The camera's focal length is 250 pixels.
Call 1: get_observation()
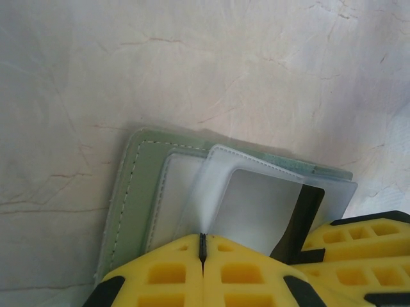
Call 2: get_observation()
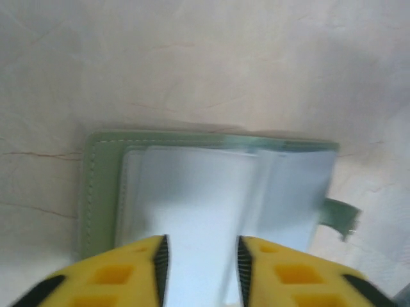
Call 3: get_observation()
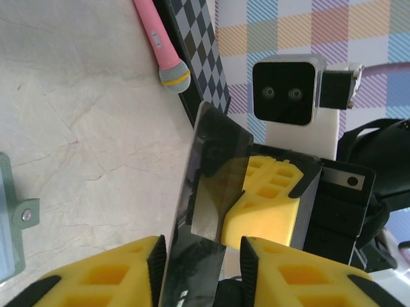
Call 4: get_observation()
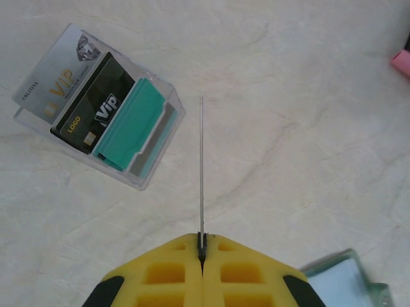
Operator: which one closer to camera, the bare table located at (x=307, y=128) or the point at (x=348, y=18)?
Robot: The bare table located at (x=307, y=128).
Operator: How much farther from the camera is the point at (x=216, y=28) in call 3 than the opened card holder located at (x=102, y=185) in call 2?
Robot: 63.7 centimetres.
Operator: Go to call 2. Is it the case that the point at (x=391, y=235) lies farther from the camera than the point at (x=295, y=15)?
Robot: Yes.
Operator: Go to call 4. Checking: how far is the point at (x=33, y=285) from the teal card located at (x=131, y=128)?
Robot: Approx. 17.2 centimetres.
